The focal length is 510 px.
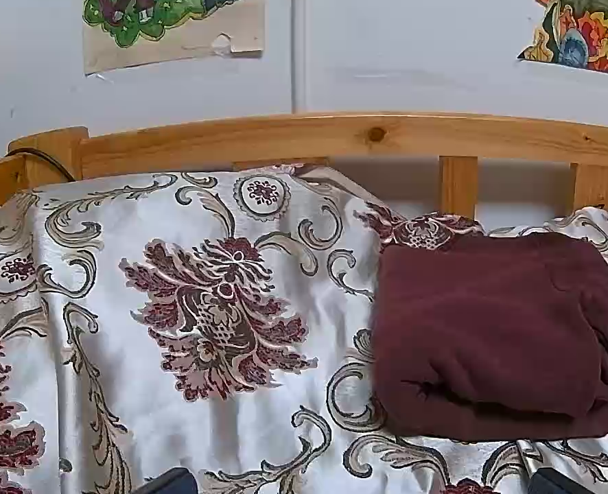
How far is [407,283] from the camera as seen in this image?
0.47 meters

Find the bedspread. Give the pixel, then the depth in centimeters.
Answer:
[234,459], 30.5 centimeters

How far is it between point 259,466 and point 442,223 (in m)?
0.40

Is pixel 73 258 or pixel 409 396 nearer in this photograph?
pixel 409 396

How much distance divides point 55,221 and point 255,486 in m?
0.29

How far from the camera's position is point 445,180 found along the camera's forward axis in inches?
25.13

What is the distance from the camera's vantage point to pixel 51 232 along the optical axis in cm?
40.5

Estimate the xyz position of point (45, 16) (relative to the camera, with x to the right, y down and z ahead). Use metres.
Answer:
(-0.383, -0.356, 0.641)

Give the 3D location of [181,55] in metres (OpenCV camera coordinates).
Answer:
(-0.170, -0.267, 0.662)

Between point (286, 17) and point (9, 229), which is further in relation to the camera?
point (286, 17)

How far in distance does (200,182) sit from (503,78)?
1.435ft

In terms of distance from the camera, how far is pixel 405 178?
657mm

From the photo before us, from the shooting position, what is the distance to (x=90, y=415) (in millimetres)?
265

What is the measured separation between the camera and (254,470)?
0.995ft

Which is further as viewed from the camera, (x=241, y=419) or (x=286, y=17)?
(x=286, y=17)

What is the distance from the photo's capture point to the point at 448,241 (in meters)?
0.55

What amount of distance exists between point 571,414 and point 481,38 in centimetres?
54.3

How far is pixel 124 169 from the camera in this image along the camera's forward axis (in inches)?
24.88
